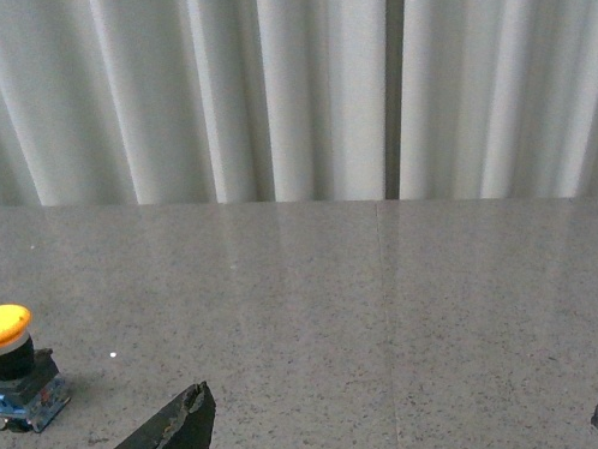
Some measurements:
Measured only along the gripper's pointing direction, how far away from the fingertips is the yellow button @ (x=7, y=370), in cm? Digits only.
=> 13.7
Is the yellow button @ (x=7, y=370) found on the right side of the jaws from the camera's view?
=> No.
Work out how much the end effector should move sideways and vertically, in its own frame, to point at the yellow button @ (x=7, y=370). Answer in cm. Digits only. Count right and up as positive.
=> [-20.8, -10.9]
